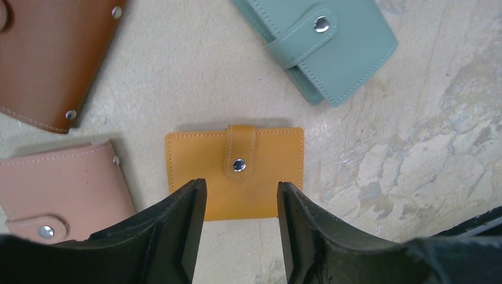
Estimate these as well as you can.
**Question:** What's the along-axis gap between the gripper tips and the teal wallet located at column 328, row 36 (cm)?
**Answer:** roughly 8.0 cm

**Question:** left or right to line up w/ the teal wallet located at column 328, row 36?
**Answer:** right

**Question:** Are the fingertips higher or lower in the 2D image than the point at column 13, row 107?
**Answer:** lower

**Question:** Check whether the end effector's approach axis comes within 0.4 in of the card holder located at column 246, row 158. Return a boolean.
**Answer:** false

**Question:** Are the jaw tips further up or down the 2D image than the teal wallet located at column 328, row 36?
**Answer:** down

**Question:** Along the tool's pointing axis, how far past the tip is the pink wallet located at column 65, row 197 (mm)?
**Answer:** roughly 7 mm

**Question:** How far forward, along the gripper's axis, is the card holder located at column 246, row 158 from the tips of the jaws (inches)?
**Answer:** roughly 1.5 in

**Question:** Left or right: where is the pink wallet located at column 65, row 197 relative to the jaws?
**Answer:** left

